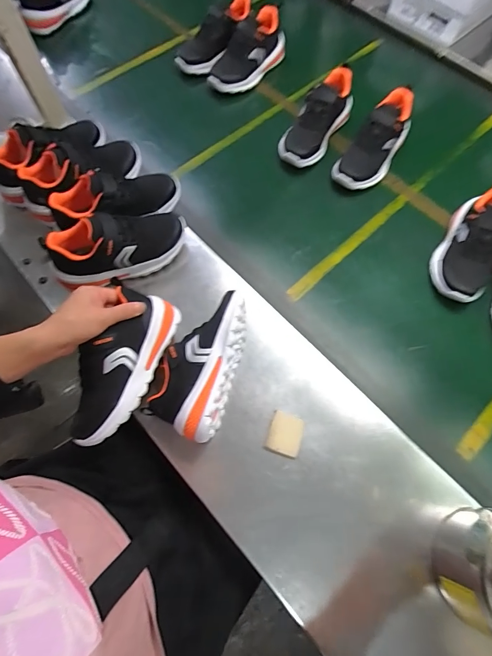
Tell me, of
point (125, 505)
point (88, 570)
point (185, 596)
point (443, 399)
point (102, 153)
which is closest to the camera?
point (88, 570)

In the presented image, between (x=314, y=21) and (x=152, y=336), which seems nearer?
(x=152, y=336)

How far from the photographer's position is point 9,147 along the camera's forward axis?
24.03 inches

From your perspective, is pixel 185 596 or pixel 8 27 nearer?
pixel 185 596

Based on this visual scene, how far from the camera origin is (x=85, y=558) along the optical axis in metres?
0.394

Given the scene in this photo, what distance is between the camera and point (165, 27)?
90.4cm

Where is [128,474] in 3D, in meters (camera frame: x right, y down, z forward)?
(-0.170, 0.212, 0.527)

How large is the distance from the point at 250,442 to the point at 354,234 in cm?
43.3

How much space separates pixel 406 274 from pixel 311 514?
438mm

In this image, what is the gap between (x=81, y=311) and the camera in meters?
0.442

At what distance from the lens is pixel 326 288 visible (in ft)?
2.121

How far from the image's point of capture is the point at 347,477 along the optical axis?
1.628 ft

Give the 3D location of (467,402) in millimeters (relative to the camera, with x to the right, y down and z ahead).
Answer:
(347, 118, 571)

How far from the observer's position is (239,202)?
0.738 meters

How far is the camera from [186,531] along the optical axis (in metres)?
0.495

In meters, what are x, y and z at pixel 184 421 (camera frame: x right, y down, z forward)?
(-0.079, 0.120, 0.470)

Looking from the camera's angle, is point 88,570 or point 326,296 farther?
point 326,296

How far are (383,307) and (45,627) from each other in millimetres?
594

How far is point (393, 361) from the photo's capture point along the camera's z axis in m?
0.606

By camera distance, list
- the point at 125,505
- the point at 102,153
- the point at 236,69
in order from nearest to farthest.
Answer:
the point at 125,505 → the point at 102,153 → the point at 236,69

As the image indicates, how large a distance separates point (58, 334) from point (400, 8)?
3.626ft

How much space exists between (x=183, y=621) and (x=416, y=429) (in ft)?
1.343

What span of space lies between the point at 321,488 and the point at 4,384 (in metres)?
0.427
